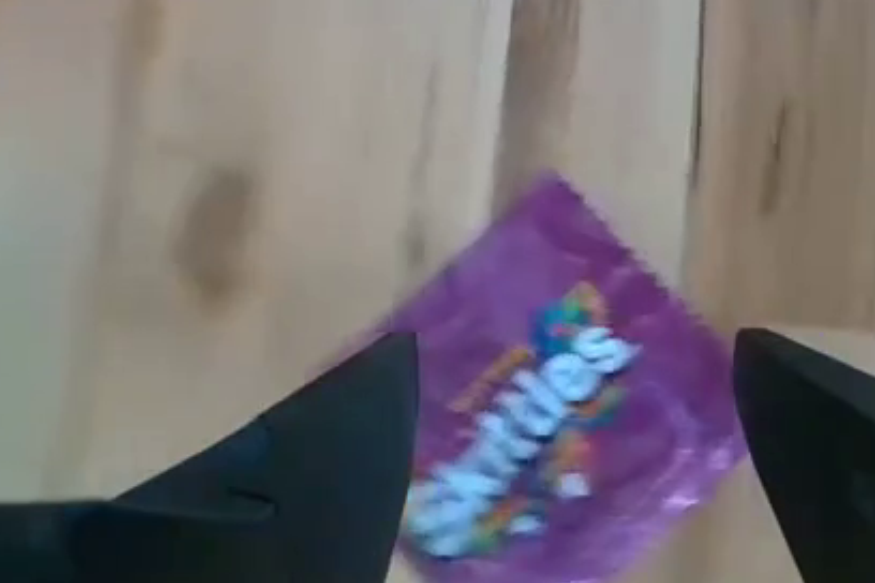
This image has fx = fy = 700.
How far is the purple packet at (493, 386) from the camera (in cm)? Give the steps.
Physical size ≈ 7.4 cm
Opposite edges: (411, 298), (645, 549)
Size in the image = √((645 − 411)² + (549 − 298)²) = 343 px
Distance from the camera = focal length × physical size ÷ size in the image = 700 × 7.4 ÷ 343 = 15.1 cm
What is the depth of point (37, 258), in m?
0.17
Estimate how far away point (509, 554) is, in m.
0.14
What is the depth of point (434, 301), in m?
0.16
